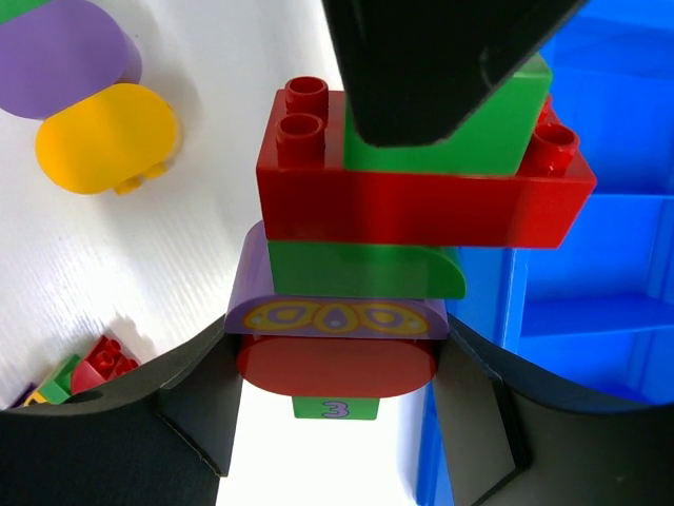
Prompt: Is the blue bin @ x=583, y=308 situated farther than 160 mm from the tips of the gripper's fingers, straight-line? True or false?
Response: true

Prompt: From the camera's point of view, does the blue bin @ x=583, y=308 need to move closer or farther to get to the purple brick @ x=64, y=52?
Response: closer

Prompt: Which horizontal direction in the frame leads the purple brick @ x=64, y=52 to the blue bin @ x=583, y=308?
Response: right

